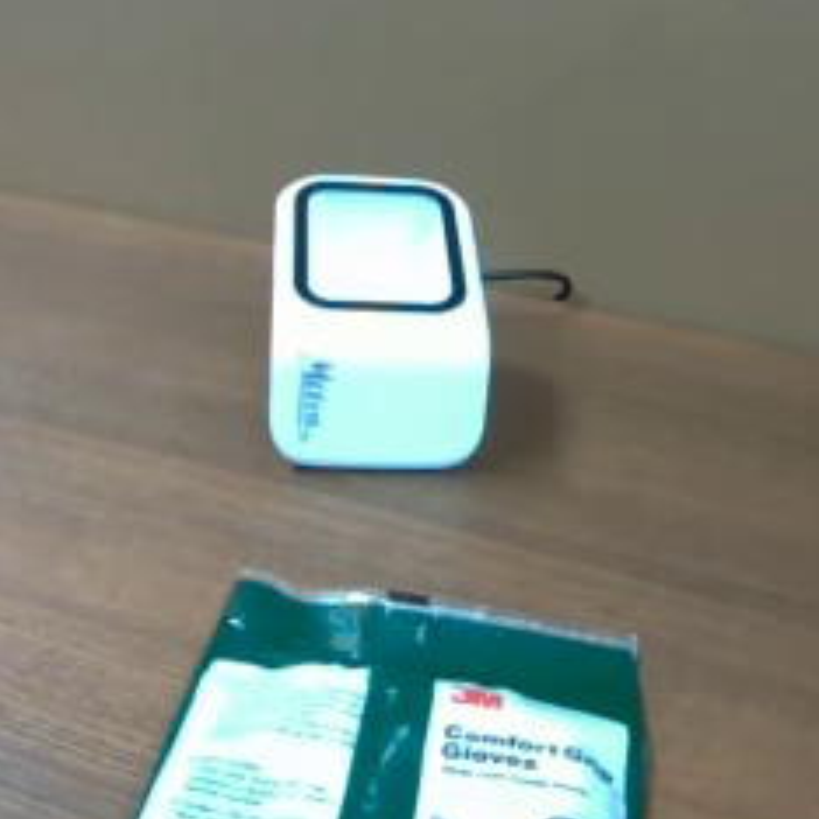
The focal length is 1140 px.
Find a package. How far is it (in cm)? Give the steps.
Location: (397, 782)
Edge pixels: (162, 761), (645, 761)
Size in pixels = 645 - 162 = 483 px
Real size ≈ 14.0 cm
Distance = focal length · real size / size in pixels = 1140 · 14.0 / 483 = 33.0 cm
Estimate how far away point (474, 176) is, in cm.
63.5
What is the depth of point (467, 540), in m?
0.43
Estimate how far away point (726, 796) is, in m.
0.33
